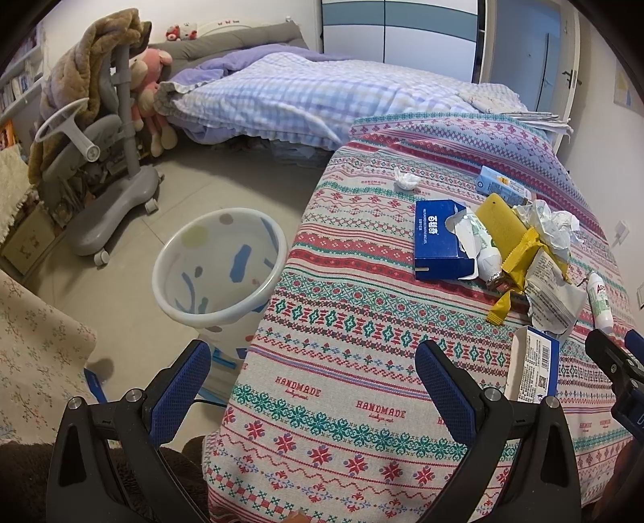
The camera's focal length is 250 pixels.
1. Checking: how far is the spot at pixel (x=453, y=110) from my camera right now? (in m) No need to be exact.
0.36m
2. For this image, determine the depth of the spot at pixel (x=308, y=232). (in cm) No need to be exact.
28cm
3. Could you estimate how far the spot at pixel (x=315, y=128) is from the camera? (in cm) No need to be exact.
55cm
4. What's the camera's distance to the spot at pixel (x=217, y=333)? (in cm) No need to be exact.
26cm
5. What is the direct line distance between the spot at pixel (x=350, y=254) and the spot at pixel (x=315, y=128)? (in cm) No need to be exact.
46cm
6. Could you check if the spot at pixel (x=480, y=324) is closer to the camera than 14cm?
Nope
